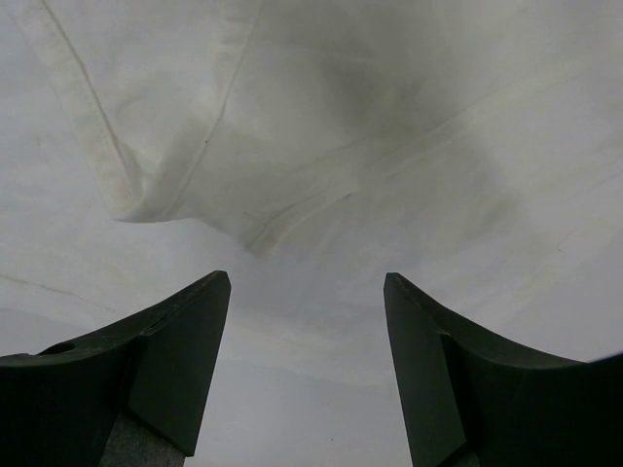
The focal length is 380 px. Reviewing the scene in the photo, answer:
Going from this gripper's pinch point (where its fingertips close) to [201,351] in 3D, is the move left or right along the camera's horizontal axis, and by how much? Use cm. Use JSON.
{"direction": "left", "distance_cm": 3.1}

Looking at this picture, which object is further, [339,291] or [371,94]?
[339,291]

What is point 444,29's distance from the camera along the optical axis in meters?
0.134

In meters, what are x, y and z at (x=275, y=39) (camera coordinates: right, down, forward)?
(-0.015, -0.064, 0.127)

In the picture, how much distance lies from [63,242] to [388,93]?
148 millimetres

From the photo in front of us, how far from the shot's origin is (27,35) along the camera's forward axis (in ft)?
0.381

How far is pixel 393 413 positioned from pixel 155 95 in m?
0.280

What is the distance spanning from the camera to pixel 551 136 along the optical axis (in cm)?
16.8

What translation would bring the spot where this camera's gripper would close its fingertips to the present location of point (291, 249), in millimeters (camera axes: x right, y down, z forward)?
(-8, -10, 34)

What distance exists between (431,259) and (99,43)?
0.557 ft

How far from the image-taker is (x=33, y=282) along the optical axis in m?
0.172

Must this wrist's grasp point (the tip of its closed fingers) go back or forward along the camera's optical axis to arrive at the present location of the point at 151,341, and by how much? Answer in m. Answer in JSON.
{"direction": "back", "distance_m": 0.067}

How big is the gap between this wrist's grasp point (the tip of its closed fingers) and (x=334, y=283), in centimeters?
5.5

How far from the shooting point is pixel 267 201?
16.5 centimetres

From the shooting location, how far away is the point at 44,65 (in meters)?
0.121

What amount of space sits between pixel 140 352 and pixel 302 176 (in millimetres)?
100

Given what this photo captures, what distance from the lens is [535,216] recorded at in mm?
195

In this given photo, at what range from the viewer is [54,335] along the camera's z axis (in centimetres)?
19.3

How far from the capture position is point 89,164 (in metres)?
0.143

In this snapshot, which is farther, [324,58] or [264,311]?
[264,311]

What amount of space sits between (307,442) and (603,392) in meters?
0.315

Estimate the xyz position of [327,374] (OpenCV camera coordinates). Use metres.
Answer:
(0.005, 0.095, 0.253)

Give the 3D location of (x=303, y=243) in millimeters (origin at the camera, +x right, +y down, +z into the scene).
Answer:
(-8, 6, 182)

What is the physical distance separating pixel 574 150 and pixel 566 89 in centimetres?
3.2

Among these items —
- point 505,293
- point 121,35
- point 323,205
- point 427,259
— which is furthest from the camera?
point 505,293

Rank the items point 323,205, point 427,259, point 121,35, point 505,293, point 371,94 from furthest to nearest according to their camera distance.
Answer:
point 505,293 > point 427,259 > point 323,205 > point 371,94 > point 121,35

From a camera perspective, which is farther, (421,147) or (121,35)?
(421,147)
